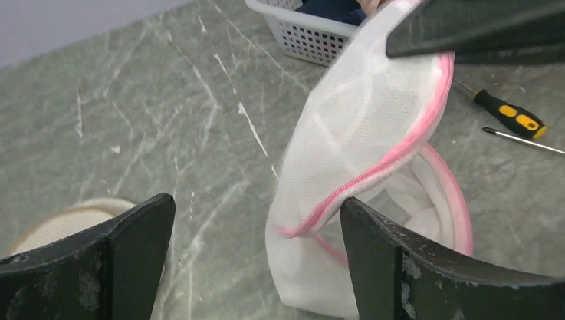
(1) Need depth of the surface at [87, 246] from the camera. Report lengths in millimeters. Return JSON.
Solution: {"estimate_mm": 83}
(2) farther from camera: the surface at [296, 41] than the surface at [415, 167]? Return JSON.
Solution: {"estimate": true}
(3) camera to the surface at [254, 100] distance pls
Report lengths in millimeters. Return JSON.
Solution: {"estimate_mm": 461}
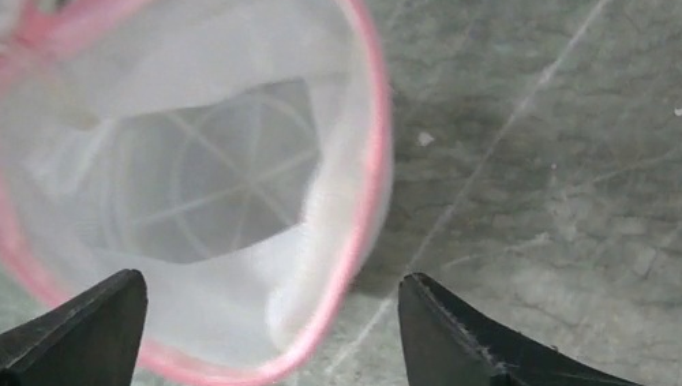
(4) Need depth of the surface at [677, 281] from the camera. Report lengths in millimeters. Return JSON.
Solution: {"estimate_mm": 228}
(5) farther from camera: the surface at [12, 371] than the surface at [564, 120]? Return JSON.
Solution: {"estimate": false}
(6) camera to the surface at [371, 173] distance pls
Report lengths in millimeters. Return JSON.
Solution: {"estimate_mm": 195}
